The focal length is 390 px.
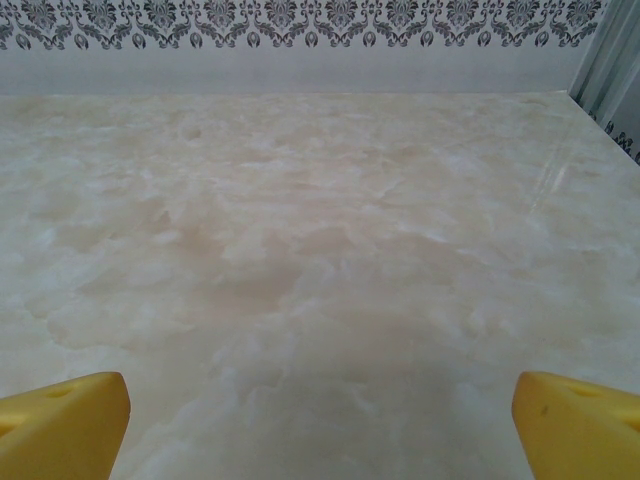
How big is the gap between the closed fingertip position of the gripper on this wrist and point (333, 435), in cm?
9.2

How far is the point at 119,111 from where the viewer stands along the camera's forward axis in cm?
38.4

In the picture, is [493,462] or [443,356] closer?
[493,462]

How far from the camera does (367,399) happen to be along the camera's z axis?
0.599ft

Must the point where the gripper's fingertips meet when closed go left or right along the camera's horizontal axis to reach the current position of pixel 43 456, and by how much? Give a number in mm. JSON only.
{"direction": "left", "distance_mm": 48}

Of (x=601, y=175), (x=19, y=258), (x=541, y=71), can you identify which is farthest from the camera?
(x=541, y=71)

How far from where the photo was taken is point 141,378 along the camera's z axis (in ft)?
0.62

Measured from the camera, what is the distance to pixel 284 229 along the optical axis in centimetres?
26.3

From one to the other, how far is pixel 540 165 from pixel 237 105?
11.06 inches

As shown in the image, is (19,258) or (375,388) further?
(19,258)

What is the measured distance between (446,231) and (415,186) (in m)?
0.05

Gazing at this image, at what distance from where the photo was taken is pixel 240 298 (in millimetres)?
224

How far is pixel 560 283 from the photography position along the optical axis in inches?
9.06

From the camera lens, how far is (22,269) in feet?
0.78

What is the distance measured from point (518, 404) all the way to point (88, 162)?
346mm

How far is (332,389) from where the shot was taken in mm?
186

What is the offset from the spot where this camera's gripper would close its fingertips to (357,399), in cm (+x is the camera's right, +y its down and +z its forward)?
(1.7, 3.7, 8.9)

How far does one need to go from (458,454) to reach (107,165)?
316mm

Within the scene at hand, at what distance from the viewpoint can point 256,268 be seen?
24.0cm

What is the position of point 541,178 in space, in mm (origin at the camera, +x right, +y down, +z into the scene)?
(172, -51, 304)

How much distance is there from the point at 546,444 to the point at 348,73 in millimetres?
415

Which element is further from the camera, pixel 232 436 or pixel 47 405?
pixel 232 436

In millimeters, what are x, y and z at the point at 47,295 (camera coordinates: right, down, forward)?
(-158, 30, 225)

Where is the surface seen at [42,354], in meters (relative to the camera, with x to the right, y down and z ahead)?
(-0.142, 0.056, 0.199)

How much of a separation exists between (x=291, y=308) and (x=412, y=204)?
122 millimetres

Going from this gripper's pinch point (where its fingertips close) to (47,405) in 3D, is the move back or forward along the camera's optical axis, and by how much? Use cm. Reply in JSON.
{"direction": "back", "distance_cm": 2.0}

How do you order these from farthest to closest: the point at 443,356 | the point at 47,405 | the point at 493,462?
the point at 443,356 → the point at 493,462 → the point at 47,405
